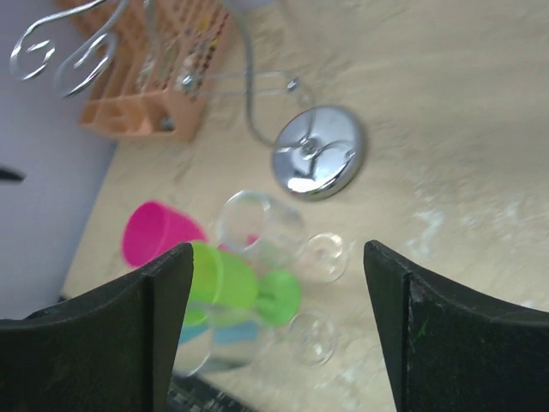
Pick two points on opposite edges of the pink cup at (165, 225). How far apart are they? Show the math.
Actual size ≈ 9.0 cm
Opposite edges: (122, 242), (189, 217)
Apparent size = √((189 - 122)² + (242 - 217)²) = 72 px
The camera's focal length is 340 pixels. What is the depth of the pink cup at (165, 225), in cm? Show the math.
Depth = focal length × actual size / apparent size = 340 × 9.0 / 72 = 42.5 cm
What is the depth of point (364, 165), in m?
0.460
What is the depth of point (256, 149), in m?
0.579
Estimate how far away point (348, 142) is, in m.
0.461
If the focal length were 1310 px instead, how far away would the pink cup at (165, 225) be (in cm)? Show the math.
Depth = focal length × actual size / apparent size = 1310 × 9.0 / 72 = 163.8 cm
